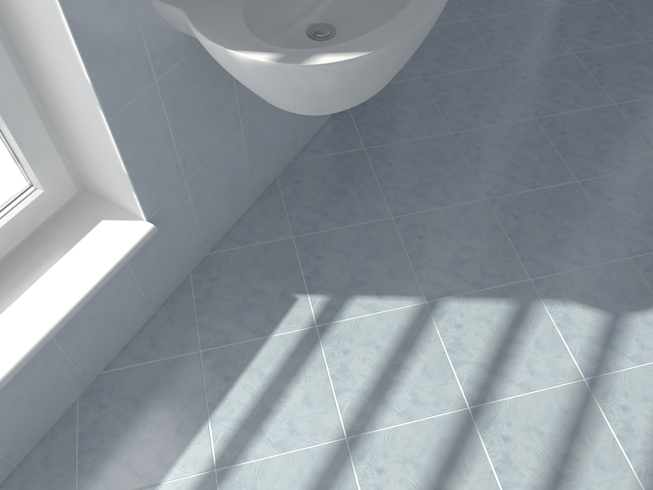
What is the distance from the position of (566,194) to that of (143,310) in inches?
55.6

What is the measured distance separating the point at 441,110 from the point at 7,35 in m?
1.51

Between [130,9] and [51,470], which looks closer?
[130,9]

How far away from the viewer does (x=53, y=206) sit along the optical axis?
1487 mm

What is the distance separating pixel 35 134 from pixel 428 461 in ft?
3.98

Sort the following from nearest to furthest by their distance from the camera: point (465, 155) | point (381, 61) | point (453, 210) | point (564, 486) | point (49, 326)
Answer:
point (381, 61) → point (49, 326) → point (564, 486) → point (453, 210) → point (465, 155)

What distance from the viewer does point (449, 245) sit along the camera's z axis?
188 cm

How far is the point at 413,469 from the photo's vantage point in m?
1.47

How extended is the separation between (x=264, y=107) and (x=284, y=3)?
45 cm

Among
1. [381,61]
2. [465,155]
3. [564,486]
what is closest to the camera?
[381,61]

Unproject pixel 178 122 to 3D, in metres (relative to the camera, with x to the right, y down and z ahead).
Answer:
(-0.36, -0.30, 1.46)

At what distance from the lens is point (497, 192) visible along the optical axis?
6.60 feet

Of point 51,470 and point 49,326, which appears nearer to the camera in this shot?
point 49,326

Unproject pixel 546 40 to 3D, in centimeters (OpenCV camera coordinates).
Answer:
(94, -87, 252)

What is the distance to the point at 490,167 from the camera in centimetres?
208

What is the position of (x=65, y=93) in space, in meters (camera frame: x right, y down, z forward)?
(-0.55, -0.32, 1.26)

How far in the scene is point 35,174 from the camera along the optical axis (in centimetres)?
140

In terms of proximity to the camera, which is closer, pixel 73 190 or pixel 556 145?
pixel 73 190

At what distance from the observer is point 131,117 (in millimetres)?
1313

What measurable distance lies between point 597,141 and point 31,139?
1841mm

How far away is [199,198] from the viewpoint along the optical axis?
1.69 m

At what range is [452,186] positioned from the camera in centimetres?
203

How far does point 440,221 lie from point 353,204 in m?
0.29
